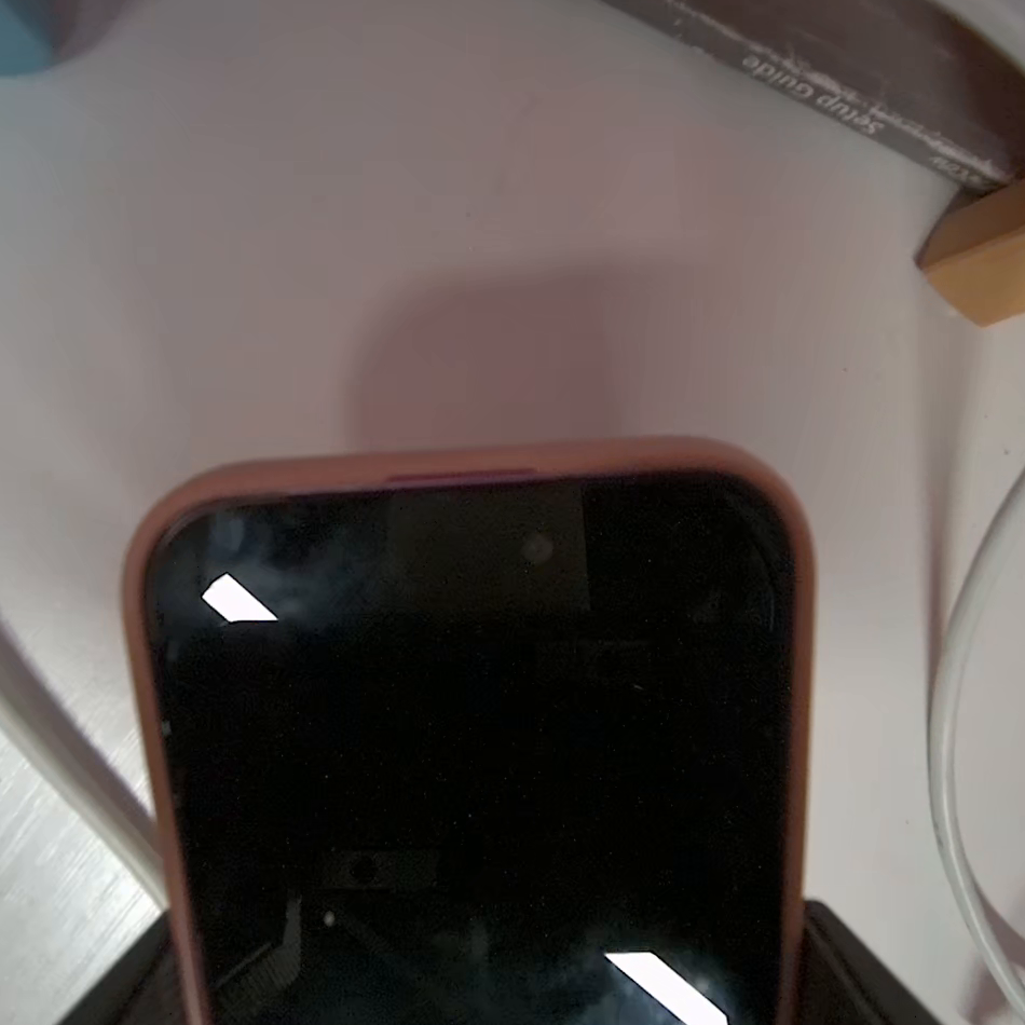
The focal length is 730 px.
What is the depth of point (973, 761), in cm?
17.0
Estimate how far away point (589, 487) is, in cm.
7.4
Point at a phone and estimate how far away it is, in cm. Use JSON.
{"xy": [475, 659], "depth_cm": 7.6}
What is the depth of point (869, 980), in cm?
7.8
